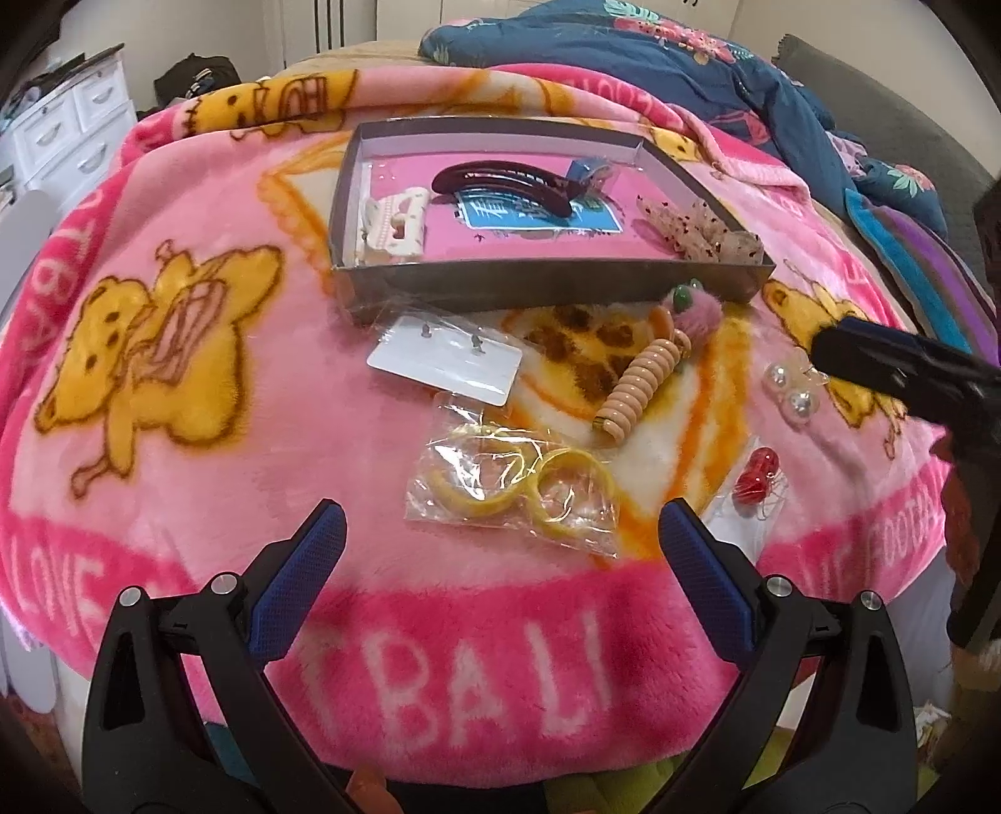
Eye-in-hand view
- Reading the image from its left edge, does the beige scrunchie come later than the dark hair clip at x=501, y=182?
- yes
- Which border of the frame, right or left, lies furthest from the pink pom-pom?
- left
- Suppose someone at the camera is told the earring card at x=445, y=364 is leftward of the beige scrunchie. Were they told the truth?
- yes
- Pushing the earring card at x=445, y=364 in a straight line until it touches the pink pom-pom: which way does the earring card at x=445, y=364 travel in the camera's view, right or left?
- right
